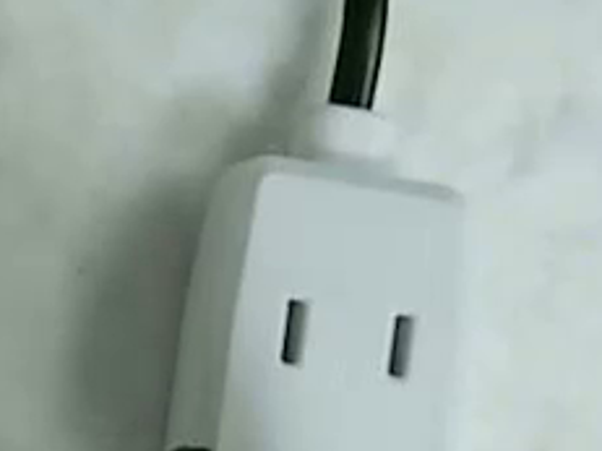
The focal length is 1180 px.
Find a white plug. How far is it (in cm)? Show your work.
Location: (319, 363)
Edge pixels: (185, 306), (456, 345)
Span in the image = √((456 − 185)² + (345 − 306)²) = 274 px
Real span ≈ 3.6 cm
Depth = focal length × real span ÷ span in the image = 1180 × 3.6 ÷ 274 = 15.5 cm
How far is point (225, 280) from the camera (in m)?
0.149
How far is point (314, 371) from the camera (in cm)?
15.0
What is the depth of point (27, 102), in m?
0.149
